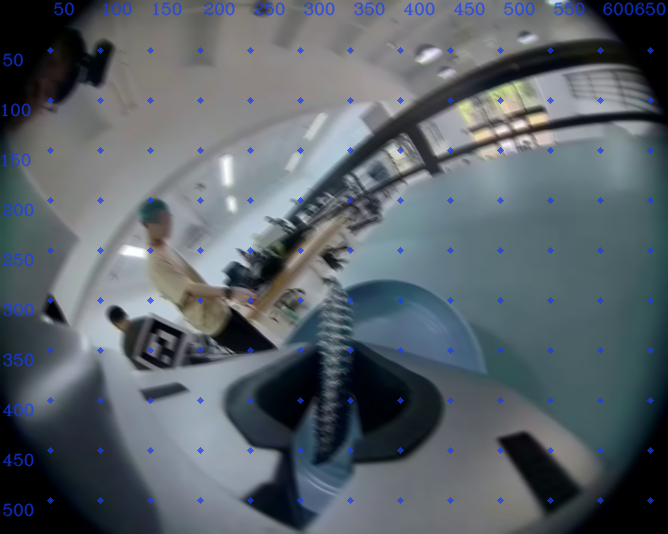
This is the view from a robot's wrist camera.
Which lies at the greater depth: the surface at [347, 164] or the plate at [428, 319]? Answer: the surface at [347, 164]
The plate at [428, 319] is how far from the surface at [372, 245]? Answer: ~26.3 centimeters
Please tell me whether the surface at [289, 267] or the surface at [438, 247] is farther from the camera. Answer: the surface at [289, 267]
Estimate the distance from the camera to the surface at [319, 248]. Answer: ~90.4 centimeters
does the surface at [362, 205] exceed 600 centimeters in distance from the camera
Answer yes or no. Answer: no
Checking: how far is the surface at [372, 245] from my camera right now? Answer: ~38.6 centimeters
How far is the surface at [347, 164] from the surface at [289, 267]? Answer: ~65.8 centimeters
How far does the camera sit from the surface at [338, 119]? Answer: ~419.1 centimeters
